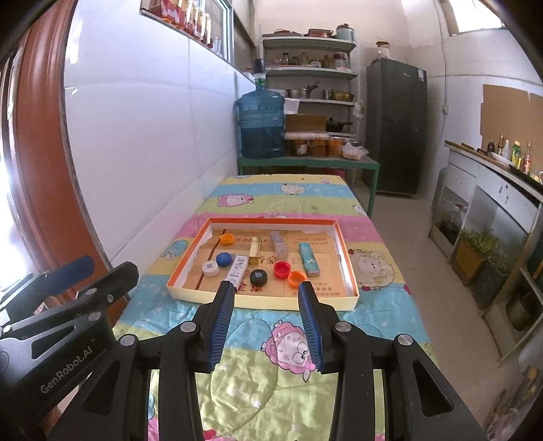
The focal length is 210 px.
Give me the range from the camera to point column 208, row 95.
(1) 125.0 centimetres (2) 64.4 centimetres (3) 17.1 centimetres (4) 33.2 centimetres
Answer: 2
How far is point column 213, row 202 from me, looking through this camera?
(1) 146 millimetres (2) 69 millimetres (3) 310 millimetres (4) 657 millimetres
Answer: 4
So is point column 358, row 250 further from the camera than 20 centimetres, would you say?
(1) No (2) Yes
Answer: 2
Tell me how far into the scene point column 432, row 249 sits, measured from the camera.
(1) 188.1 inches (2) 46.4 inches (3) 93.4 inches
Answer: 2
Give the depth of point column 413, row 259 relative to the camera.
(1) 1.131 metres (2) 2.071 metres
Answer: 1
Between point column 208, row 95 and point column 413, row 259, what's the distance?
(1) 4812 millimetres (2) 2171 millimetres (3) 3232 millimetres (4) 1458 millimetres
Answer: 4
